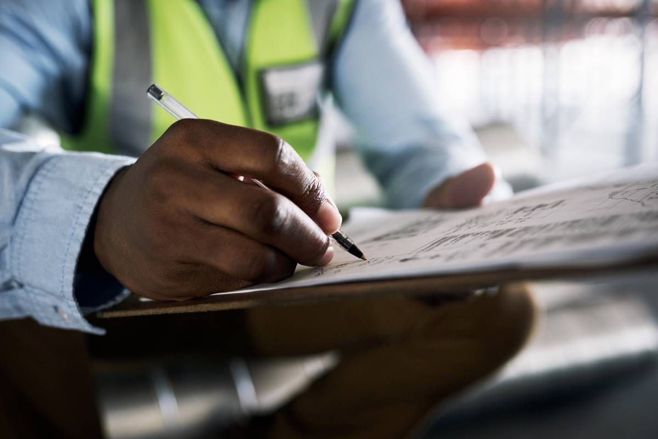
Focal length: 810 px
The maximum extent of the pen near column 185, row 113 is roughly 13.7 centimetres.
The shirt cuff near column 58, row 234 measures 6.4 centimetres across.
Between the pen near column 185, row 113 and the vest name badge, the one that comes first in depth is the pen.
